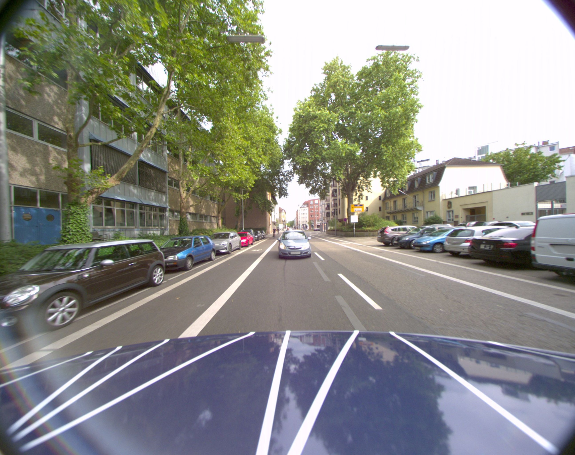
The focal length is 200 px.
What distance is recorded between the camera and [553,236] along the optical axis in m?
5.47

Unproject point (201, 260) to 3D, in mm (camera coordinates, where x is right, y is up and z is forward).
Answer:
(-4118, -1439, 9553)

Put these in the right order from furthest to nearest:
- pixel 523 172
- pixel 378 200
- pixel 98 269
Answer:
pixel 378 200 > pixel 523 172 > pixel 98 269

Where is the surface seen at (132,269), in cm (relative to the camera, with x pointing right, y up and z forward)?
(-402, -102, 519)

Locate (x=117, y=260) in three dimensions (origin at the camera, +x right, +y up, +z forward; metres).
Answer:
(-4.33, -0.79, 5.10)

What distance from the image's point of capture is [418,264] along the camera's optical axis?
8.79 metres

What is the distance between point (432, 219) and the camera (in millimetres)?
29770

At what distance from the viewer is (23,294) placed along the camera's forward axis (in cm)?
338

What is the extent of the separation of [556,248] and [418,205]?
118 feet

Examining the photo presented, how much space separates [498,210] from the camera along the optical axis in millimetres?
23071

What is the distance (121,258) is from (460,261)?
42.5 ft

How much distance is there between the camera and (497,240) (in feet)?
24.9

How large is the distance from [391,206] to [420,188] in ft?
34.7

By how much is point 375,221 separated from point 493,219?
42.2ft

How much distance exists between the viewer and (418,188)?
36.1 metres

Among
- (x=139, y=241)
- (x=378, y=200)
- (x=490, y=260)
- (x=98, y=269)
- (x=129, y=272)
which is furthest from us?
(x=378, y=200)

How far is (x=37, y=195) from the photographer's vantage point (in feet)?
36.0

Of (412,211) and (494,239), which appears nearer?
(494,239)

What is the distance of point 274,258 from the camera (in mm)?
11478

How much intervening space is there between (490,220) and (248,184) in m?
28.4

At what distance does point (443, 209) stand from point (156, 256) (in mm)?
37617

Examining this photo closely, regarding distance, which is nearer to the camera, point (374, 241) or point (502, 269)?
point (502, 269)
